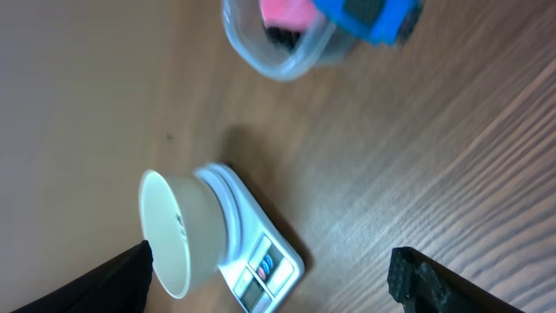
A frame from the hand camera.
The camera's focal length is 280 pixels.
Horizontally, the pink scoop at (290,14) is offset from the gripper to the right.
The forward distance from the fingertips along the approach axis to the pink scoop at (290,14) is 16.4 cm.
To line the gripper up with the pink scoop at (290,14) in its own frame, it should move 1.0 cm right and 8.0 cm up.
